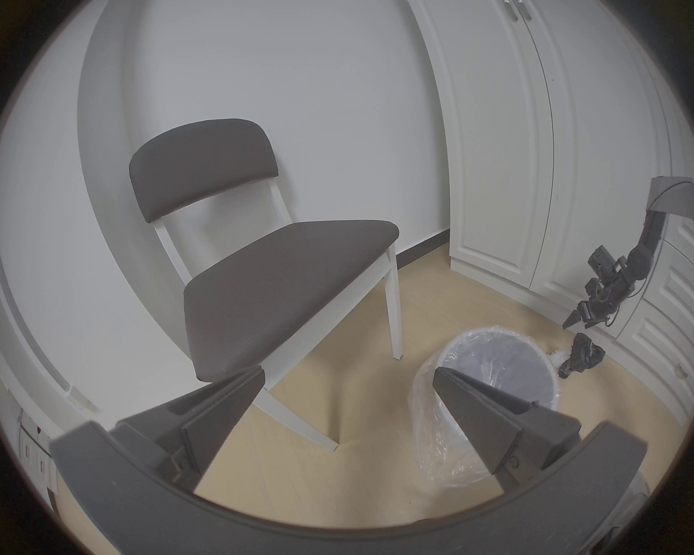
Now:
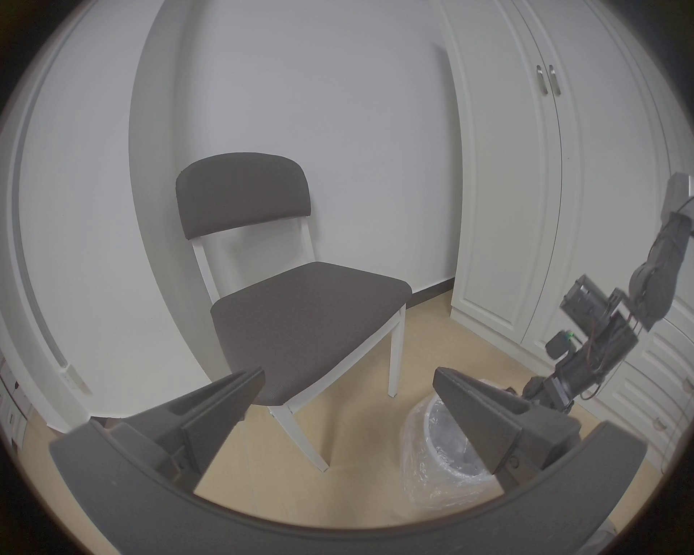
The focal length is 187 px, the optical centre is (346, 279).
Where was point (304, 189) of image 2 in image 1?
[267, 147]
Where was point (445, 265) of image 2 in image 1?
[438, 214]
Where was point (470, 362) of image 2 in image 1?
[478, 313]
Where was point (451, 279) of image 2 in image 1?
[446, 230]
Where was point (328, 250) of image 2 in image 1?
[305, 209]
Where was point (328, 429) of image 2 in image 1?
[333, 403]
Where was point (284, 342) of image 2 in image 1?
[246, 304]
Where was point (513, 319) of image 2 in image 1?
[519, 261]
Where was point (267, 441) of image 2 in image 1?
[272, 424]
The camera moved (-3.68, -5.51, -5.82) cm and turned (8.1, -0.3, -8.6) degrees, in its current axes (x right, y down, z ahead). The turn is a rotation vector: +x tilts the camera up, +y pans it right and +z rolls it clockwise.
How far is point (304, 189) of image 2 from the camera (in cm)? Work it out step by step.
Same point in image 1: (267, 147)
Lens distortion: too large to triangulate
Depth ≈ 55.9 cm
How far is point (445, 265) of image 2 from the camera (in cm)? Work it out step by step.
Same point in image 1: (438, 214)
Lens distortion: too large to triangulate
Depth ≈ 111.4 cm
